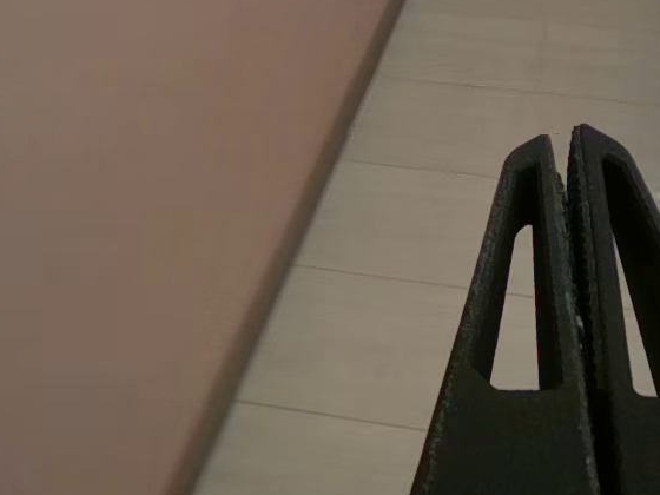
How far off is point (136, 369) from point (641, 11), in inches?
Answer:
approximately 41.8 in
Distance of point (131, 265) from the lens, in inches?
Answer:
approximately 27.4 in
How far does the camera sit from point (218, 382), in inches?
Answer:
approximately 35.1 in
Measured from the camera, is point (136, 369) farther than point (416, 163)?
Answer:
no
How far does the camera sit from point (464, 251), in inches?
Answer:
approximately 39.9 in
